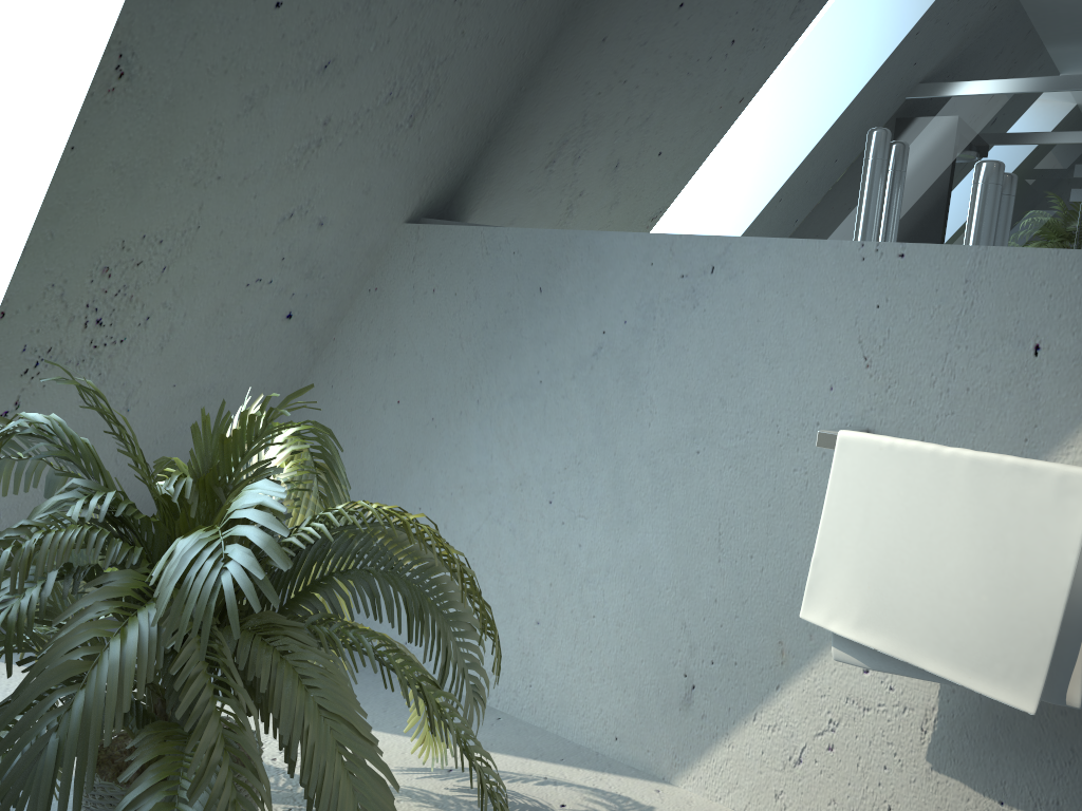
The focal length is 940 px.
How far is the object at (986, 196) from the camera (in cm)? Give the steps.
Edges: (991, 159), (978, 245)
Physical span ≈ 16.4 cm
Apparent span = sqrt((991 - 978)^2 + (245 - 159)^2) = 87 px
Distance = focal length * physical span / apparent span = 940 * 16.4 / 87 = 177.2 cm
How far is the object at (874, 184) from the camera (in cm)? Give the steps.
Edges: (880, 127), (865, 241)
Physical span ≈ 23.0 cm
Apparent span = sqrt((880 - 865)^2 + (241 - 127)^2) = 115 px
Distance = focal length * physical span / apparent span = 940 * 23.0 / 115 = 188.0 cm
